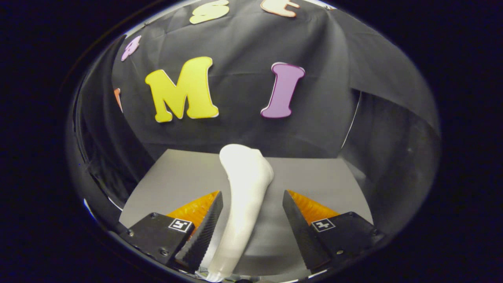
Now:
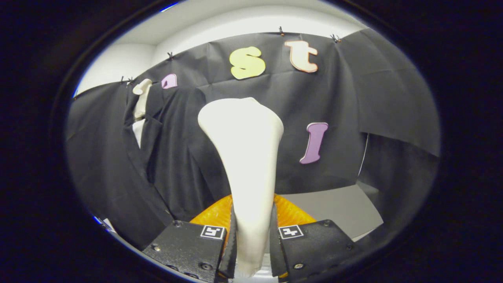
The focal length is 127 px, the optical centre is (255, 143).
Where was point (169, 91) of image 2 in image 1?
moved
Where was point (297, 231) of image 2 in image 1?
on the gripper
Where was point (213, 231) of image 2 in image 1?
on the gripper
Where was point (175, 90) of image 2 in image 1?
moved
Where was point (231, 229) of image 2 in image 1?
on the gripper
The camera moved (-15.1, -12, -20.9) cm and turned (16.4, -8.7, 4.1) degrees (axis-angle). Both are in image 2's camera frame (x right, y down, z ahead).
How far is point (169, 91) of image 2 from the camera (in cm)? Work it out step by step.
In image 1: it moved, so can't triangulate
Estimated depth ~ 19.6 cm
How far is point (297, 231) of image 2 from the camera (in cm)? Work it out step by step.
In image 1: it moves with the camera, so can't triangulate
Estimated depth ~ 5.8 cm
